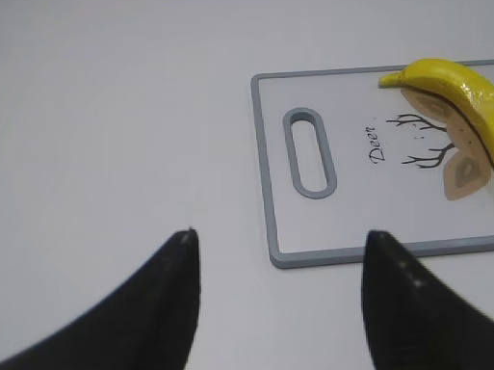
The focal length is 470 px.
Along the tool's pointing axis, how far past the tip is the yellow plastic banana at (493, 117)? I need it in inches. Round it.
The yellow plastic banana at (493, 117) is 12 inches ahead.
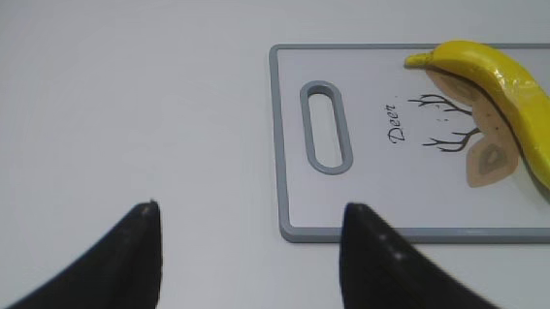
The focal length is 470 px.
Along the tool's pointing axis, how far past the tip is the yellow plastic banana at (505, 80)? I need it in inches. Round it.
The yellow plastic banana at (505, 80) is 13 inches ahead.
